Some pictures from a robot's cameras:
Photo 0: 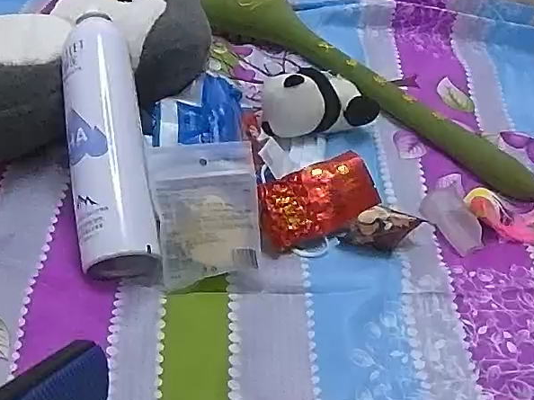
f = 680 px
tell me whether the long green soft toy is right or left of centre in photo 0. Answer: Right.
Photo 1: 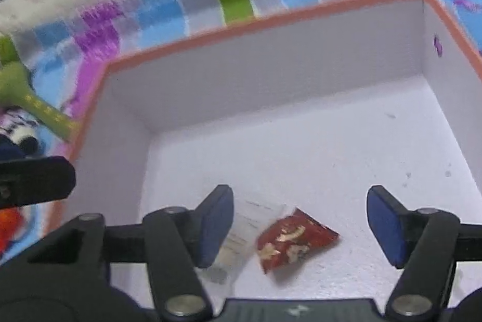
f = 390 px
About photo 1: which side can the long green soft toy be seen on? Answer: Left.
